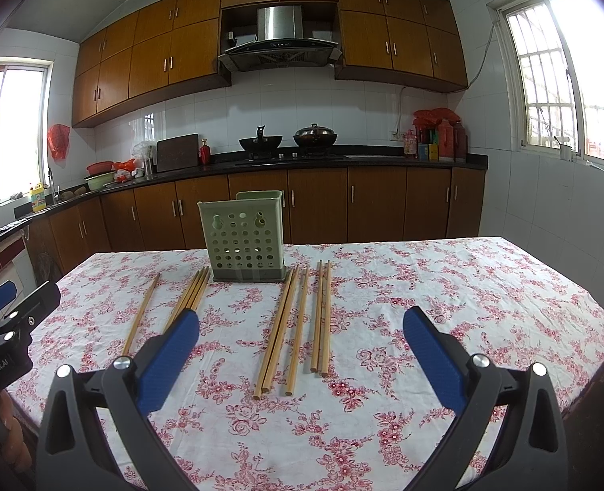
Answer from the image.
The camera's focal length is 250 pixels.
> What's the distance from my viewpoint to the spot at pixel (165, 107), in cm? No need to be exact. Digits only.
171
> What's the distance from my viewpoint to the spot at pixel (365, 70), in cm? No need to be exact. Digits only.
146
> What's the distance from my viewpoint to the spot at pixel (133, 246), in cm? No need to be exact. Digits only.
158
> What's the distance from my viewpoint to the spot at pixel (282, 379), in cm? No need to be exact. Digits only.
22
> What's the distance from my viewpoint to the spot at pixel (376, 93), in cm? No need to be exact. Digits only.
175
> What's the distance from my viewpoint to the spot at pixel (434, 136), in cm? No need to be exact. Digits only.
171
